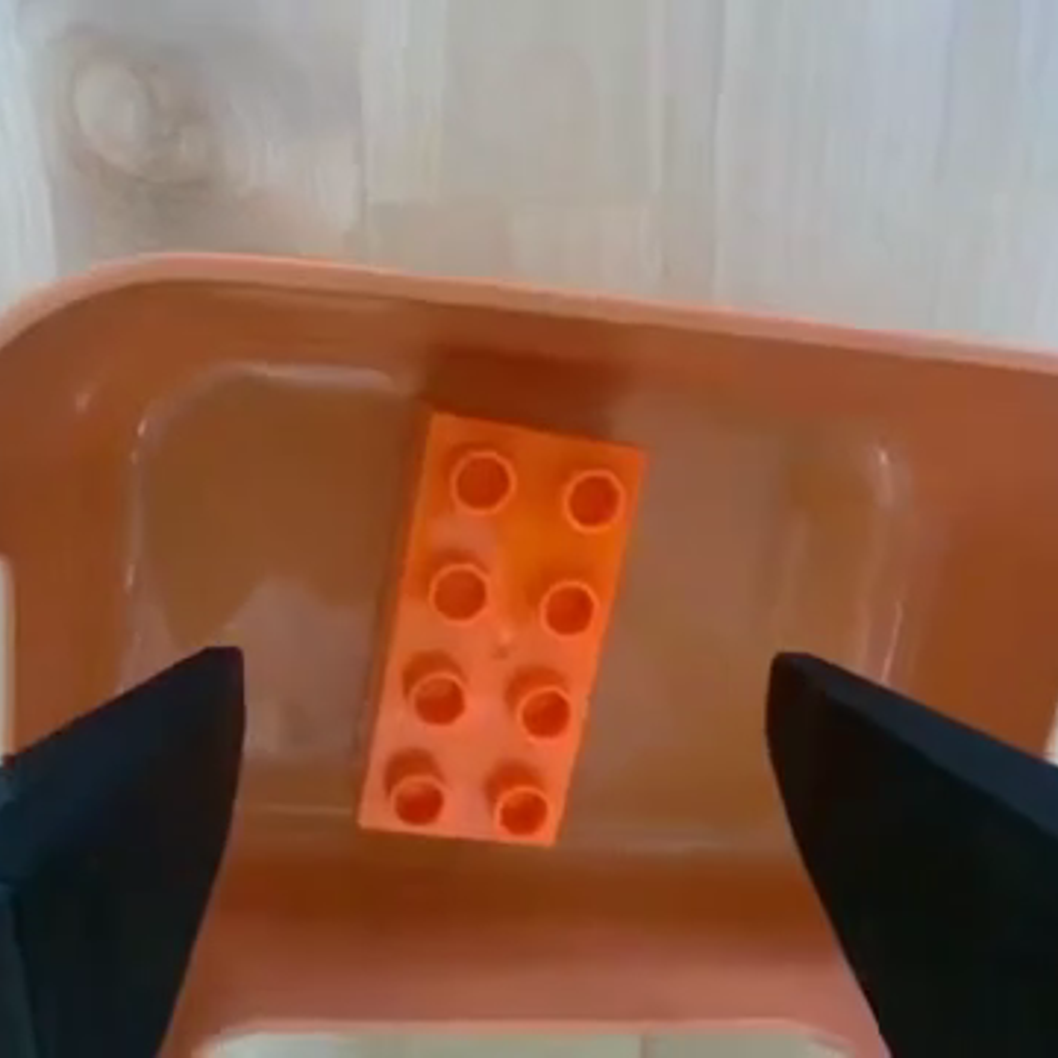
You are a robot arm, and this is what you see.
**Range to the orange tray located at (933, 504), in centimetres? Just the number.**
16.5

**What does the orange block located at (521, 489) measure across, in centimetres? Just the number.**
3.0

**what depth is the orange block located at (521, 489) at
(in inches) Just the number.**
5.1

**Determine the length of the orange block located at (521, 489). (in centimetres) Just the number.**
5.9

